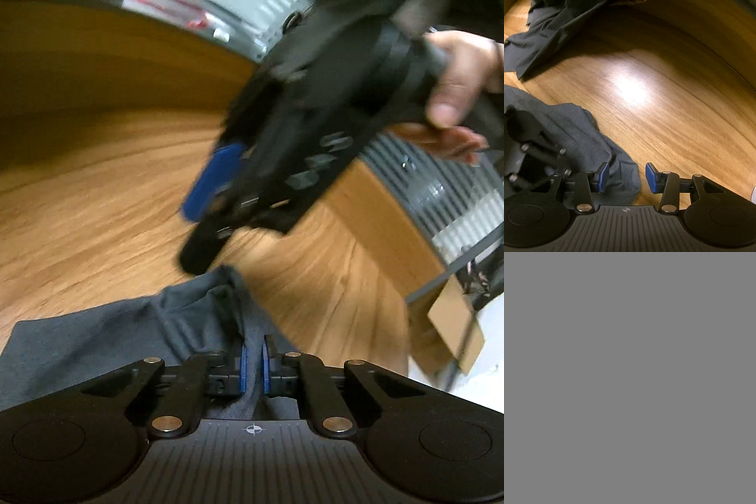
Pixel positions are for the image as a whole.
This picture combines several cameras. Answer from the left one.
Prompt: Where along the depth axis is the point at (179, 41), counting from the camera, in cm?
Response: approx. 29.6 centimeters

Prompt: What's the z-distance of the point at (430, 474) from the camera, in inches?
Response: approx. 1.3 inches

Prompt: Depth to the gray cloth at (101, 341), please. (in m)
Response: approx. 0.132 meters

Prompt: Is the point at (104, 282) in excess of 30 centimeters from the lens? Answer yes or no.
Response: no

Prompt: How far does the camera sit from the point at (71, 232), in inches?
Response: approx. 7.3 inches

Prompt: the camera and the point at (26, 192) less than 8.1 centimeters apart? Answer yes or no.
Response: no

